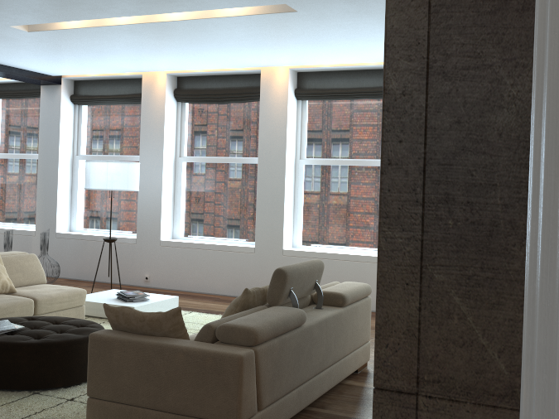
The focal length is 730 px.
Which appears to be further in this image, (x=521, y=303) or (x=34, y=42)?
(x=34, y=42)

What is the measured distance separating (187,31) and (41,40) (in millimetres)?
1796

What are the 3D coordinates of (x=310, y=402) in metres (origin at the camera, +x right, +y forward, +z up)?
(0.20, 4.92, -1.27)

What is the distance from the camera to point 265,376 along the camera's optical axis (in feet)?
13.8

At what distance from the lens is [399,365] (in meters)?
1.72

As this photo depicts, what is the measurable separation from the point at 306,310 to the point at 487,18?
3.95 meters

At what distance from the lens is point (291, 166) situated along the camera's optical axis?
31.5 feet

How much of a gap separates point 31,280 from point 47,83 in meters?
4.29

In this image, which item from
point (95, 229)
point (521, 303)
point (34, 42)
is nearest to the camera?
point (521, 303)

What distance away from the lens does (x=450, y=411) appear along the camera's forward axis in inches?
66.1

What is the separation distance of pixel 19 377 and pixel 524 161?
4265mm

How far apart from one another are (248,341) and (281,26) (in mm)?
3713

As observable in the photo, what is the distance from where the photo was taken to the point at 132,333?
4.33 metres

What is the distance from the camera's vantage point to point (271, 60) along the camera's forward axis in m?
8.82

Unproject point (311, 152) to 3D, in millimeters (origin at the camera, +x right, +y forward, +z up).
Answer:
(423, 9681, 749)

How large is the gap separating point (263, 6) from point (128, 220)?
5.21 metres

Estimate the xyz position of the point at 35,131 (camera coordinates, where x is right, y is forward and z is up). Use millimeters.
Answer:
(-3887, 11468, 1243)

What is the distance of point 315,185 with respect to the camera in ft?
31.6

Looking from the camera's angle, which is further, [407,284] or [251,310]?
[251,310]

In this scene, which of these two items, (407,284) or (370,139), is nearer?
(407,284)

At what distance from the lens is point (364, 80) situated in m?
9.30

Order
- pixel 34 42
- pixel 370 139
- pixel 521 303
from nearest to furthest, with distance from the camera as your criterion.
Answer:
pixel 521 303, pixel 34 42, pixel 370 139

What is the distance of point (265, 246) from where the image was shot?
956 centimetres
